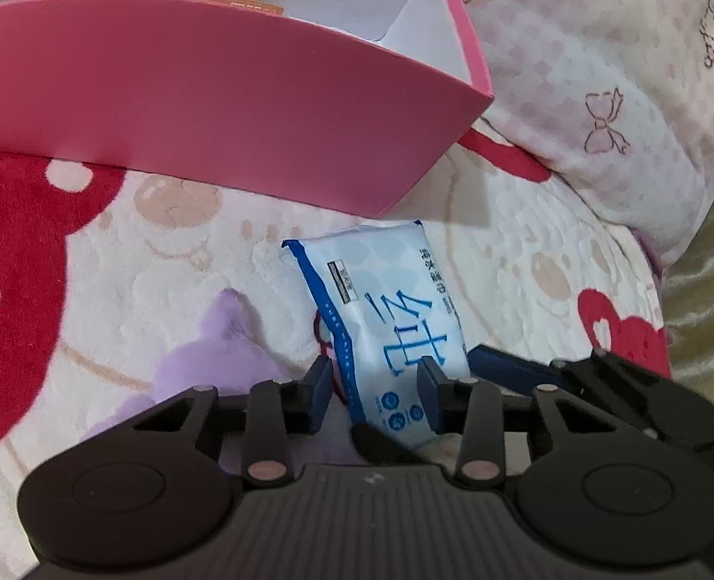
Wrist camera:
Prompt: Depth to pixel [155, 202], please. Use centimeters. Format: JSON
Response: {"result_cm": 16.8}

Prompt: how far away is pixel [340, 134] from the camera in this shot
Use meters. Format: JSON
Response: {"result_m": 0.150}

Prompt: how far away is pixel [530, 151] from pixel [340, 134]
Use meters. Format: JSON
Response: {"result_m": 0.251}

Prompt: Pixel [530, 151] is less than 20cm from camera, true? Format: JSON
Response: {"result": false}

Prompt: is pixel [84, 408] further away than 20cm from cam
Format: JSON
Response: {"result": false}

